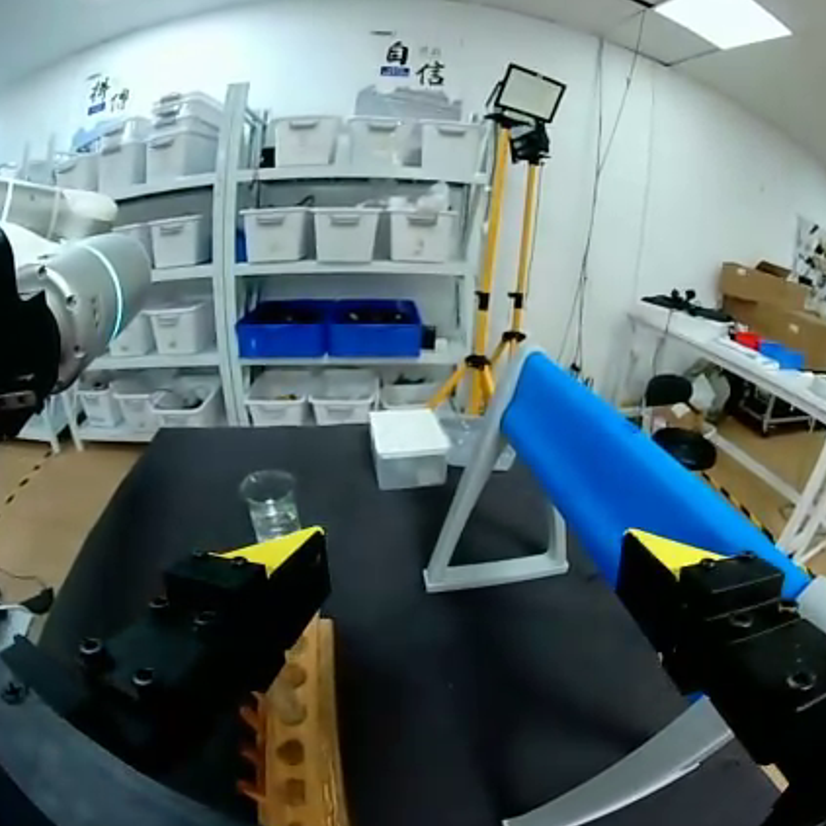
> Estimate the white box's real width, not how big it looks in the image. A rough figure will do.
Roughly 107 millimetres.
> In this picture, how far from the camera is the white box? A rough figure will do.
Roughly 569 millimetres.
